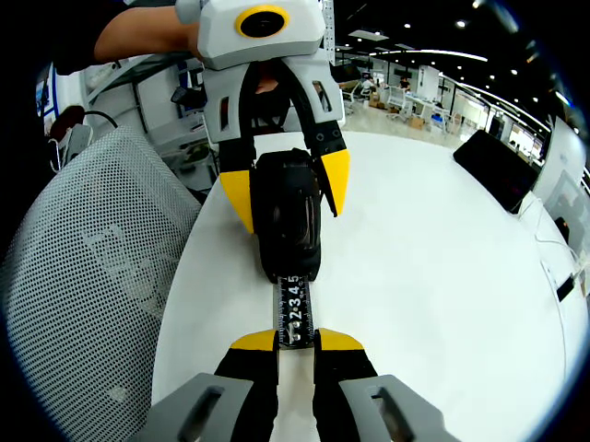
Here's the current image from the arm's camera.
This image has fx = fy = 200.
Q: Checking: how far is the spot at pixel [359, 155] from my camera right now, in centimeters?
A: 32.7cm
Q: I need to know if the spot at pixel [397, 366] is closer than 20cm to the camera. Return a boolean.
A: true
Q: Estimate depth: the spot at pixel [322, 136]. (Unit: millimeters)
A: 122mm
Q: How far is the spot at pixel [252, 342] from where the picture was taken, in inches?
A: 3.3in
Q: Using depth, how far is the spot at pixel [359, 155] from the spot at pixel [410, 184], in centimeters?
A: 11.3cm
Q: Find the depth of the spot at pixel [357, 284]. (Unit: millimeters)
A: 156mm
